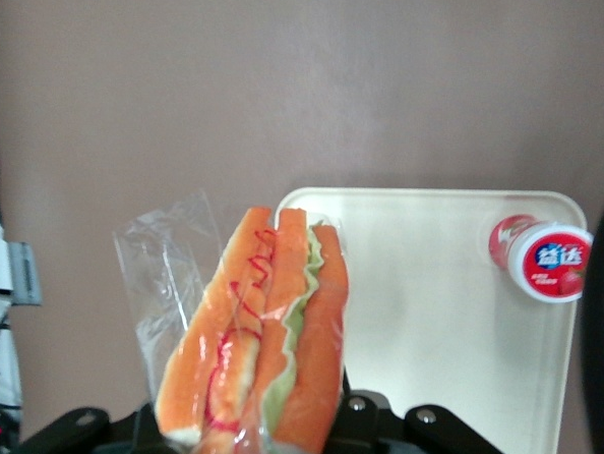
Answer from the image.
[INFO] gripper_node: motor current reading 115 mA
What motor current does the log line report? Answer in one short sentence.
The log line reports a motor current of 115 mA.
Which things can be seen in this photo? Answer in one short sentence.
There is a wrapped hot dog bun, a tray, a small red and white tub, and parts of a black gripper.
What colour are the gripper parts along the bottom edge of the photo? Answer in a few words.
They are black.
What's the z-distance of the tray at (x=428, y=304) from the camera in cm? No need to be exact.
about 36 centimeters
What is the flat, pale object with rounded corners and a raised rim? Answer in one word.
Tray
Are the camera and the sandwich at (x=264, y=335) separated by more than 26 centimeters?
no
